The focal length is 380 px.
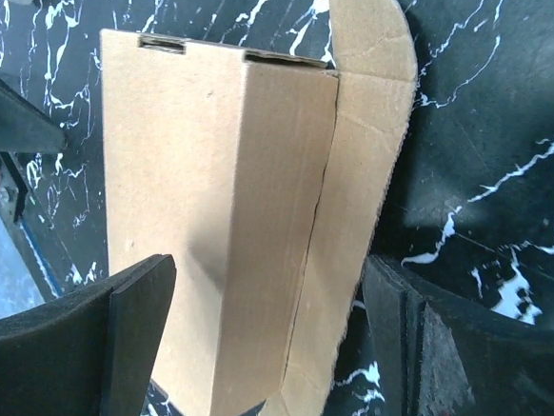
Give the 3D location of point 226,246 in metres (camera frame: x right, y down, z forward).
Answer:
(-0.020, 0.015, 0.146)

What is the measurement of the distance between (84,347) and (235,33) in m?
0.162

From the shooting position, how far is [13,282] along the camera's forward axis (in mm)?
542

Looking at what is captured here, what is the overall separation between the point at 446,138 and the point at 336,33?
6.1 cm

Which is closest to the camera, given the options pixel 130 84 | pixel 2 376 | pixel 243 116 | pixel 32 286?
pixel 2 376

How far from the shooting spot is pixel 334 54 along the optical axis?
0.155m

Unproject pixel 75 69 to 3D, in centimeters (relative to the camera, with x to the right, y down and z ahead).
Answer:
(-15.8, -10.8, 29.8)

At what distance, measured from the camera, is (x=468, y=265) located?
14.1 cm

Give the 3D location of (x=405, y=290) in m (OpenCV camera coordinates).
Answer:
(0.036, 0.023, 0.103)

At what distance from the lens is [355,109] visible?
5.91 inches

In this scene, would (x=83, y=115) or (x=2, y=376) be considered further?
(x=83, y=115)

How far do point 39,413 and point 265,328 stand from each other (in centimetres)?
11.8

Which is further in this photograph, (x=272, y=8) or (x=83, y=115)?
(x=83, y=115)

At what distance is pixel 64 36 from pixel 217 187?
24.5 centimetres

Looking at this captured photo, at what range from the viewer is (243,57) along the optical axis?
12.2 cm

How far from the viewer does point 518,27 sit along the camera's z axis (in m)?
0.118

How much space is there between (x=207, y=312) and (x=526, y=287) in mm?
125

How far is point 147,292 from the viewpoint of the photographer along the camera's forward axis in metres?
0.122

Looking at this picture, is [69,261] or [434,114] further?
[69,261]

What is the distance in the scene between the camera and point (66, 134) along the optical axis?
33.1cm

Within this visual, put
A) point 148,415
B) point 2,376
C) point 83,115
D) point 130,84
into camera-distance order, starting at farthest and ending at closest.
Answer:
point 148,415 > point 83,115 > point 130,84 > point 2,376

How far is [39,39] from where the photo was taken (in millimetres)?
325
